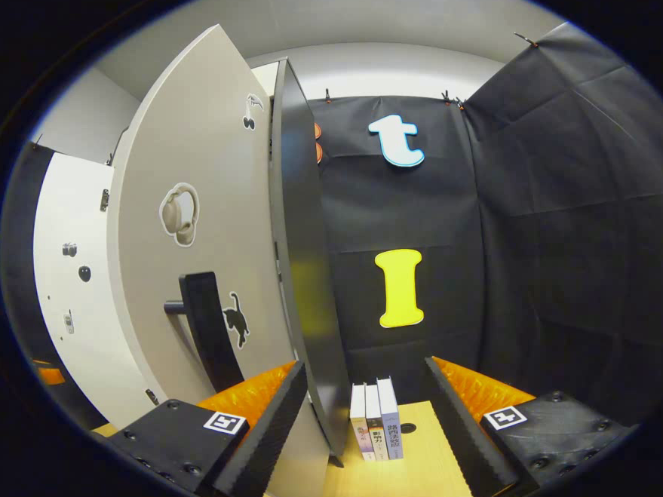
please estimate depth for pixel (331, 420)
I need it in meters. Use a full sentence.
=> Pixel (331, 420) has a depth from the camera of 0.346 meters.
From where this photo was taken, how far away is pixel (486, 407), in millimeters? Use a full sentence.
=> Relative to the camera, pixel (486, 407) sits at a depth of 62 millimeters.
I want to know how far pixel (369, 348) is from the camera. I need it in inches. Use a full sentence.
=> The range from the camera to pixel (369, 348) is 29.2 inches.
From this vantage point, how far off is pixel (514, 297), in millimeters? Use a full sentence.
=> From where the picture was taken, pixel (514, 297) is about 635 millimeters away.
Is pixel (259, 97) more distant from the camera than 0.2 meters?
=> Yes
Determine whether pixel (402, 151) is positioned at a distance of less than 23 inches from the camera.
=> No
